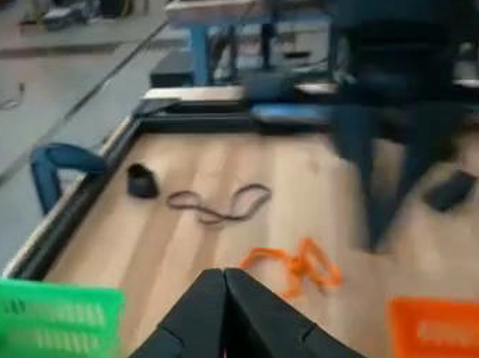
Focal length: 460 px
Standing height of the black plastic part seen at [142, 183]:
1.7 cm
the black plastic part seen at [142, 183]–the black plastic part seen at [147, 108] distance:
21.4 cm
